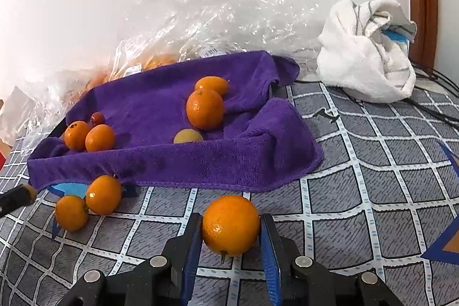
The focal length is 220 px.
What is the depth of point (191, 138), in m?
0.185
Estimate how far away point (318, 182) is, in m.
0.155
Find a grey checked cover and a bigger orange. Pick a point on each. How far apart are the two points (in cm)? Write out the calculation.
Grey checked cover: at (385, 190), depth: about 12.9 cm
Bigger orange: at (231, 221), depth: about 10.5 cm
Offset in the image plane: about 11.0 cm
Depth offset = 12.9 - 10.5 = 2.4 cm
Distance = sqrt(offset in the image plane^2 + depth offset^2) = sqrt(11.0^2 + 2.4^2) = 11.3 cm
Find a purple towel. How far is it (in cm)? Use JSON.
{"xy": [265, 146], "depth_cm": 14.7}
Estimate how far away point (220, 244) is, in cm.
10.3
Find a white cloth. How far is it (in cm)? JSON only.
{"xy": [361, 60], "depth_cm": 18.3}
